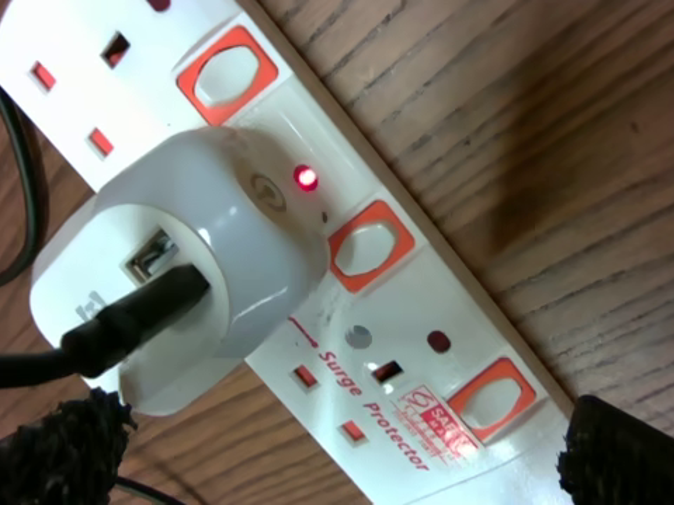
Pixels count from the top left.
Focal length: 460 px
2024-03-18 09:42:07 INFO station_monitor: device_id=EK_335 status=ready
<question>Tell me if the surface at x=34, y=83 is nearer to the camera than 10 cm. Answer yes or no.</question>
<answer>no</answer>
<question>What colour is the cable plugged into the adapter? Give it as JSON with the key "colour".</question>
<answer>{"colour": "black"}</answer>
<question>From where this photo was taken, how far away is the socket at x=382, y=357? Answer in cm.</question>
<answer>12.5 cm</answer>
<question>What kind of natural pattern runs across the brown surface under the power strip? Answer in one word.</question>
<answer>woodgrain</answer>
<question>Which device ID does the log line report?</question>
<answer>EK_335</answer>
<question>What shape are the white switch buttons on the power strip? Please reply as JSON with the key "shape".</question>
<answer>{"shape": "oval"}</answer>
<question>Depth reading at the white adapter at x=216, y=239? Answer in cm.</question>
<answer>8.8 cm</answer>
